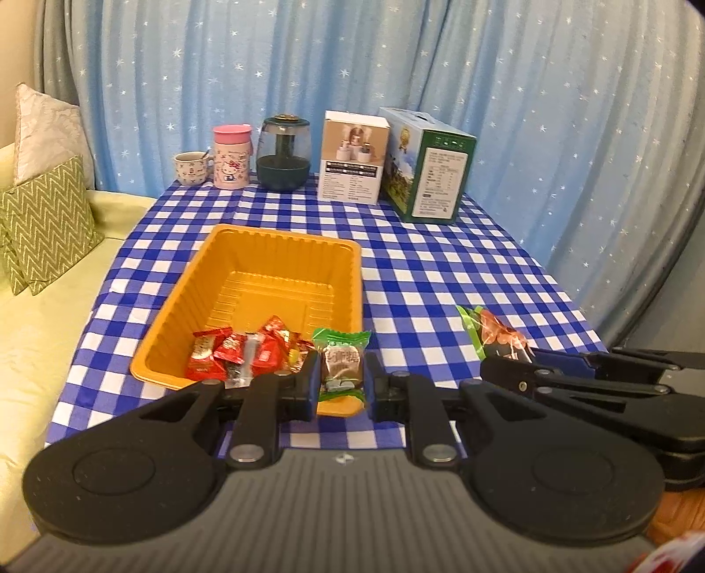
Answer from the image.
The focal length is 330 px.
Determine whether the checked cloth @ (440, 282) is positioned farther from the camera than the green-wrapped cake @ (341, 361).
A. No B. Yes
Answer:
B
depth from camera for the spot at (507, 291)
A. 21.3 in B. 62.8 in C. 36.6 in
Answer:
A
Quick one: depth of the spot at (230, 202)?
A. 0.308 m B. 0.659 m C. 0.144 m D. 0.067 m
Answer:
B
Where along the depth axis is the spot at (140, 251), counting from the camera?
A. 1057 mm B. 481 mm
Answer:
B
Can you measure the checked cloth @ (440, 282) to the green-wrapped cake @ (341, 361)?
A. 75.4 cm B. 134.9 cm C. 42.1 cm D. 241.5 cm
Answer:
C
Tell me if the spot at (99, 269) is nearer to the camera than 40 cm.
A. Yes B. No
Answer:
B
